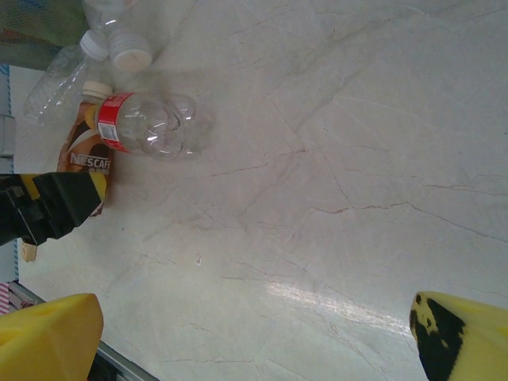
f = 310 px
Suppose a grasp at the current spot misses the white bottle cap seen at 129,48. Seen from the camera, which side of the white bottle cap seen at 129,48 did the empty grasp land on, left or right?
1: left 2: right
2
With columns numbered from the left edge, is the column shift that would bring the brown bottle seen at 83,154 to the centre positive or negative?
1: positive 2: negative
1
